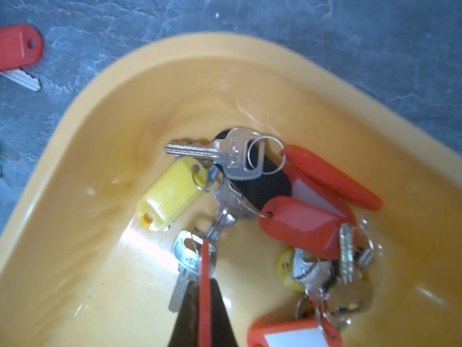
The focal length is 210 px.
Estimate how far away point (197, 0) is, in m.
0.117
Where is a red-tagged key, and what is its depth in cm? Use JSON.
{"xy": [5, 48], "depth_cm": 12.7}
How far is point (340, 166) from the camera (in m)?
0.090
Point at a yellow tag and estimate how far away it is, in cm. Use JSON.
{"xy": [173, 192], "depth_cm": 11.5}
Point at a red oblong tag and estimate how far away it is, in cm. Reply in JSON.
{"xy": [303, 225], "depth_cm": 10.1}
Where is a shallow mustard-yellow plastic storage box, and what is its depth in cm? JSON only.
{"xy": [72, 290], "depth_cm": 12.0}
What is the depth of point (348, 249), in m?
0.102
